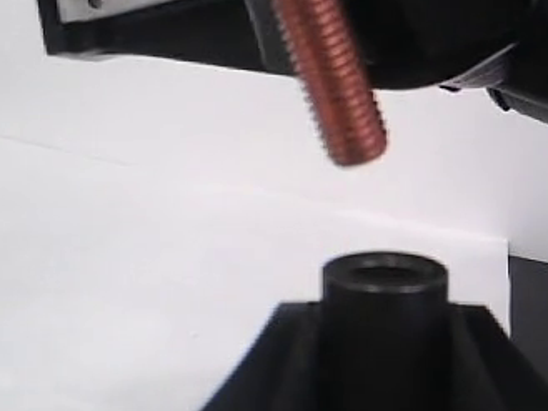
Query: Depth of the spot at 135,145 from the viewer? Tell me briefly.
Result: The depth at the spot at 135,145 is 31.4 inches.
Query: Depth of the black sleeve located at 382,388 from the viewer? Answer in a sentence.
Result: The depth at the black sleeve located at 382,388 is 4.1 inches.
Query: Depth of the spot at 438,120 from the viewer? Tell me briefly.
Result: The depth at the spot at 438,120 is 28.5 inches.
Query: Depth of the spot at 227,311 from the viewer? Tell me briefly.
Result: The depth at the spot at 227,311 is 23.9 inches.
